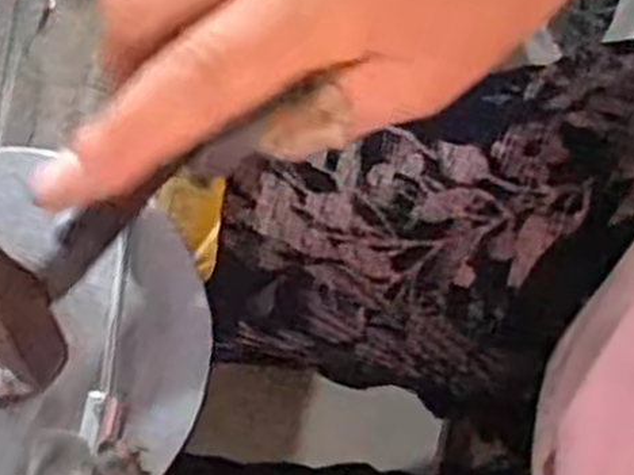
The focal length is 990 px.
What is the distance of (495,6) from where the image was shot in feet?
0.862

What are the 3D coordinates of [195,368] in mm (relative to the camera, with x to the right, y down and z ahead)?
(-38, 41, 311)

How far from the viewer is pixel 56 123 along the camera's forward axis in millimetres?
334

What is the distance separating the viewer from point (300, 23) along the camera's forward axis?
228mm

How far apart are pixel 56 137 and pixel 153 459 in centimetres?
11.4

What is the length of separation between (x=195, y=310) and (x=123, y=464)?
0.054m

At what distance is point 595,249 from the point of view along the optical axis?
0.453 metres

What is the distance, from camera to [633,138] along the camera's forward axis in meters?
0.465

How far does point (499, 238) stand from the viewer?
0.447 metres

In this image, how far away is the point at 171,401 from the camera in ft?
1.010

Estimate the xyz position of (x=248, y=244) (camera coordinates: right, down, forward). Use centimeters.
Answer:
(-3.0, 0.3, 42.1)

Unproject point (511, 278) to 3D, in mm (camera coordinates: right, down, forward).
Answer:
(85, 17, 446)

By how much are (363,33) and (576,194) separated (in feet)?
0.785

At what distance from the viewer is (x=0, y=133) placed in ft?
1.092

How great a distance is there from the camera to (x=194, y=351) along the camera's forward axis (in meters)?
0.313
